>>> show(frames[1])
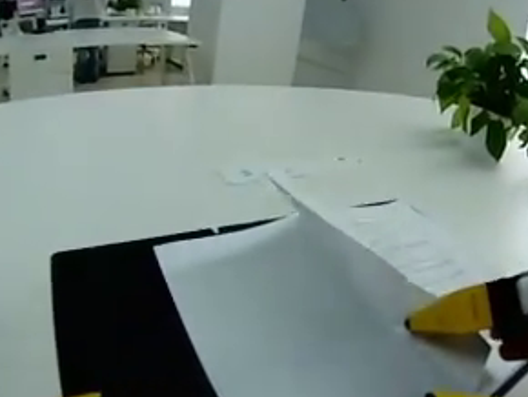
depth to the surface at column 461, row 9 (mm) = 2309
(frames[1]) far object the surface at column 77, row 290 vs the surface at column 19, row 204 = surface at column 19, row 204
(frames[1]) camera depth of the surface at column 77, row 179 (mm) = 508
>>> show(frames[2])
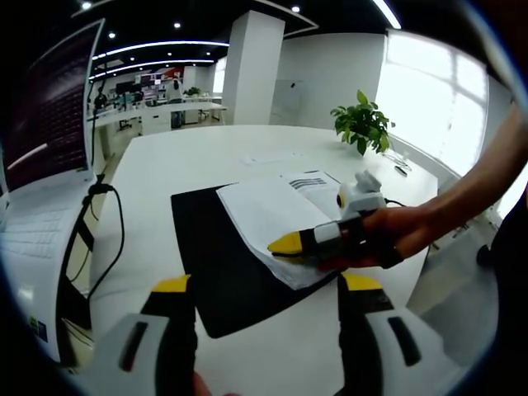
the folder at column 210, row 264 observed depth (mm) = 245
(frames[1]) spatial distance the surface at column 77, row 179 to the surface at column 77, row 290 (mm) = 239
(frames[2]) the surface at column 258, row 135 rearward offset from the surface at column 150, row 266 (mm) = 705
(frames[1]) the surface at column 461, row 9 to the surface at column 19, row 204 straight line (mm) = 2934
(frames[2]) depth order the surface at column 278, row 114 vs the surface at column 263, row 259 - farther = surface at column 278, row 114
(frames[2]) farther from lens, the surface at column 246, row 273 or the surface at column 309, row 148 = surface at column 309, row 148
